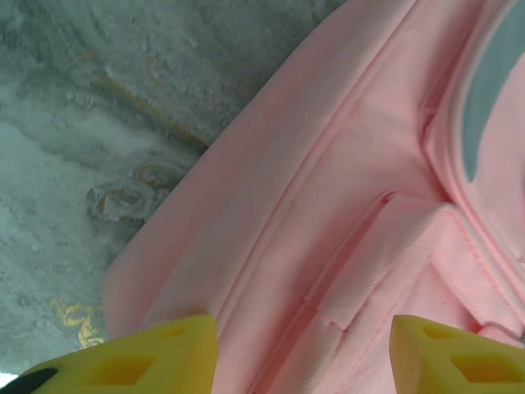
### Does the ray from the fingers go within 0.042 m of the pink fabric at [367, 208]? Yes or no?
yes

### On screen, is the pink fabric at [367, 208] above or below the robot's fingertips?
In the picture, the pink fabric at [367, 208] is above the robot's fingertips.

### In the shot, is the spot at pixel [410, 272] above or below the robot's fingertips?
The spot at pixel [410, 272] appears above the robot's fingertips in the shot.

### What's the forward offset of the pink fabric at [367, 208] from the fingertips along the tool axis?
Around 0.049 m forward.

